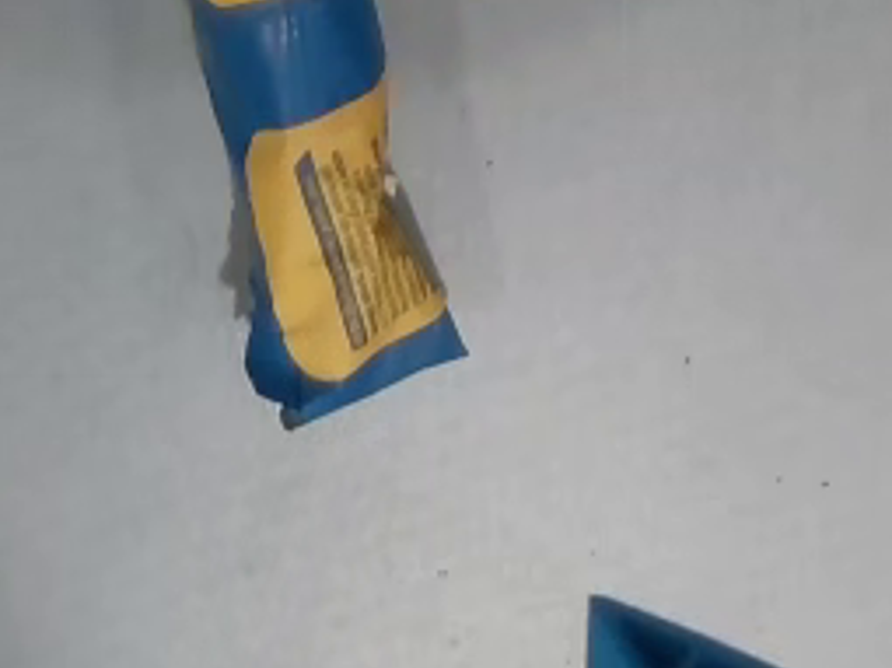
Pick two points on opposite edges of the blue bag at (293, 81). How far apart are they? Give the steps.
Physical size ~ 3.1 cm
Endpoints: (212, 100), (383, 62)
Apparent size = sqrt((383 - 212)**2 + (100 - 62)**2) = 175 px
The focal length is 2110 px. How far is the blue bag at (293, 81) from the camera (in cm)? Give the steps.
Depth = focal length * physical size / apparent size = 2110 * 3.1 / 175 = 37.4 cm
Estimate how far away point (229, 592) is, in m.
0.441
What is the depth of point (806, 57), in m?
0.396
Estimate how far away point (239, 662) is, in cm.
44.7
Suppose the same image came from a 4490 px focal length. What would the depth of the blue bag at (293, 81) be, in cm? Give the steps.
Depth = focal length * physical size / apparent size = 4490 * 3.1 / 175 = 79.5 cm
